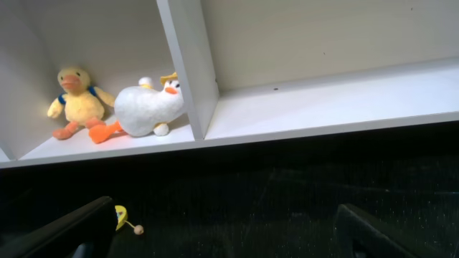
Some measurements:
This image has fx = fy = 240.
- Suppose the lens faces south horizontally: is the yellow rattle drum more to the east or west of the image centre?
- east
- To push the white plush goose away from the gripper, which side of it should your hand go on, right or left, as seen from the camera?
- right
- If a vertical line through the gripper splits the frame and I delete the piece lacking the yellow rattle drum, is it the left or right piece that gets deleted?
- right
